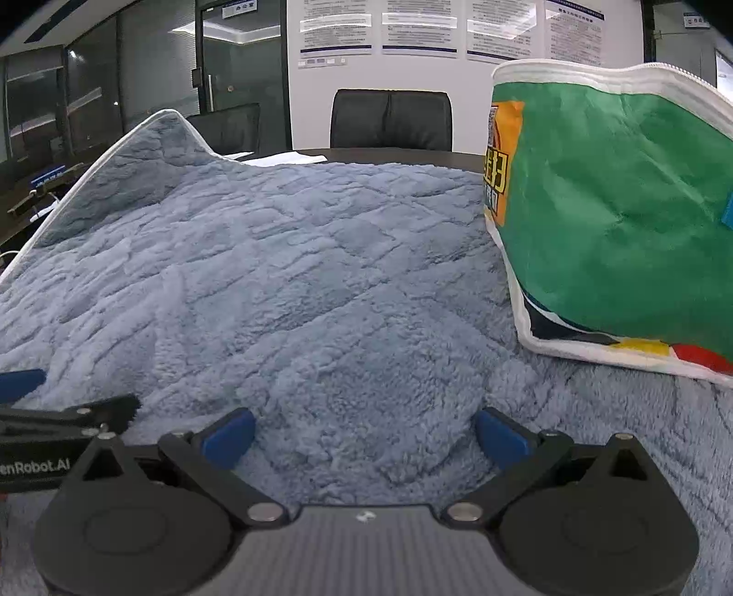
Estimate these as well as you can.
farther item, point [167, 72] vs point [217, 424]: Point [167, 72].
camera distance difference point [114, 247] vs point [533, 208]: 12.9 centimeters.
point [483, 380] rearward offset from point [622, 455]: 8.0 centimeters.
